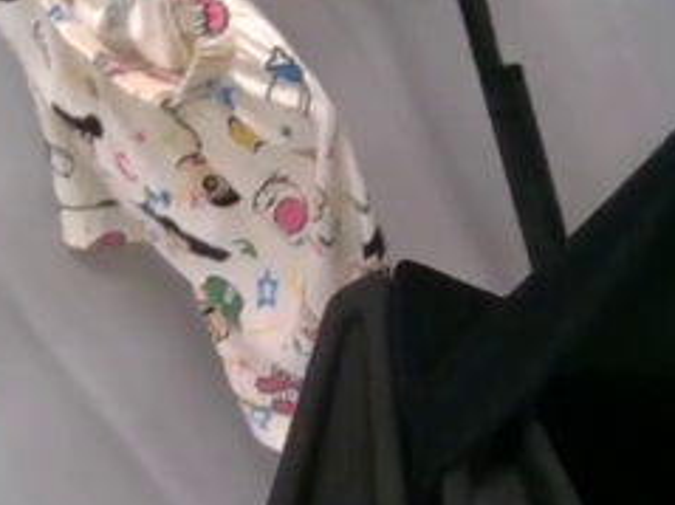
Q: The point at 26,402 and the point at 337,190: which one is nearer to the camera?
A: The point at 337,190.
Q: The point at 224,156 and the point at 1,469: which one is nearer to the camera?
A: The point at 224,156.
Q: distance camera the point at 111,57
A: 58.7 cm.
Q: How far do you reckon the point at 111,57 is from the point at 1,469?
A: 46.6 cm.
